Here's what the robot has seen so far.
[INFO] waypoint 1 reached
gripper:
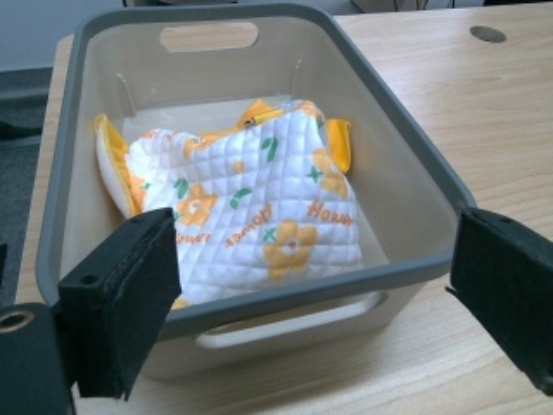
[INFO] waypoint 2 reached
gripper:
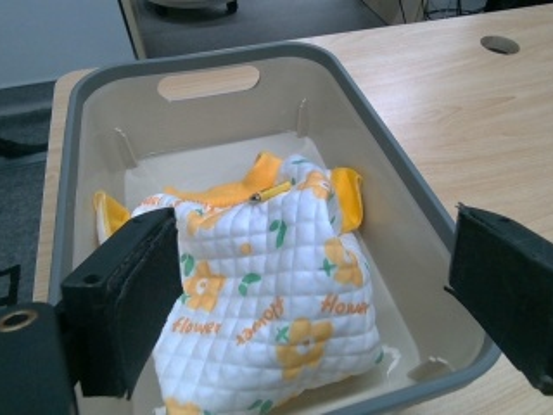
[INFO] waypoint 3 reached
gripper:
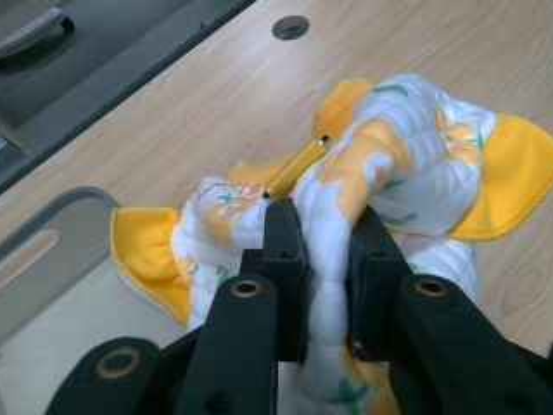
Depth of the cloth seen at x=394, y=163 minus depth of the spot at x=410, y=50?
-33.0cm
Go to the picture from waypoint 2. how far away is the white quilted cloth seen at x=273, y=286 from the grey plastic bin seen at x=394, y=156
11.0cm
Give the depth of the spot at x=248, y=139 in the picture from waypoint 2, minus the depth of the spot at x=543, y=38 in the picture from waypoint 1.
-15.7cm
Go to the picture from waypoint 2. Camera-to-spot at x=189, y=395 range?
17.7cm
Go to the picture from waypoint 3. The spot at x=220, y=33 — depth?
50.4cm
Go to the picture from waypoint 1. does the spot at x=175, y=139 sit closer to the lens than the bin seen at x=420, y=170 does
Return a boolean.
false
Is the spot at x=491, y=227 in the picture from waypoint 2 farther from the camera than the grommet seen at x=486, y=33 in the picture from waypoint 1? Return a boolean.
false
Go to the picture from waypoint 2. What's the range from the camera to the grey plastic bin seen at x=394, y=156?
22.8cm
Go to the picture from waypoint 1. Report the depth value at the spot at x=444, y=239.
19.6cm
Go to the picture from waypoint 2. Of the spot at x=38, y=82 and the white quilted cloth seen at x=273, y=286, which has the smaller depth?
the white quilted cloth seen at x=273, y=286
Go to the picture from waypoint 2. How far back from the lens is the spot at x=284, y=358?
17.4cm
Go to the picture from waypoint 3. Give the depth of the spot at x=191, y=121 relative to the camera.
43.8cm
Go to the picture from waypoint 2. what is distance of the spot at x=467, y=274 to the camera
9.0cm
